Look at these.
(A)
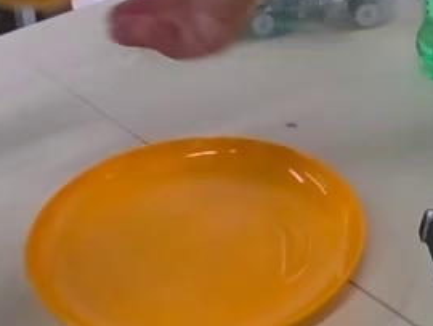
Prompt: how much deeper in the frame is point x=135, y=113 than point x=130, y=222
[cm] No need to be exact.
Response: 15

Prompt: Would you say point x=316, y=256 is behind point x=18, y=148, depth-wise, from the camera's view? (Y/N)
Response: N

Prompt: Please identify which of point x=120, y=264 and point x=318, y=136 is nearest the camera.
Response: point x=120, y=264

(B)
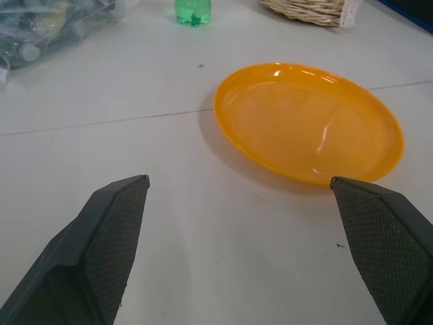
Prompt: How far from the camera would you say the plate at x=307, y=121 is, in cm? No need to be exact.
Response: 29

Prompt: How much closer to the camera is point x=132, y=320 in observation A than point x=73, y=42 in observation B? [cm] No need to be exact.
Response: 5

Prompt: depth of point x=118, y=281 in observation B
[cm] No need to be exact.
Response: 7

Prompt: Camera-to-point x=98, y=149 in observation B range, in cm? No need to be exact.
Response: 25

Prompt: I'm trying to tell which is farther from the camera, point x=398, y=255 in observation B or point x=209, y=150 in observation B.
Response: point x=209, y=150 in observation B

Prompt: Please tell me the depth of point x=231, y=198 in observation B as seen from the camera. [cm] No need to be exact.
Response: 22

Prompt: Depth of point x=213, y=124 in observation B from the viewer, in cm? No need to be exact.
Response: 28

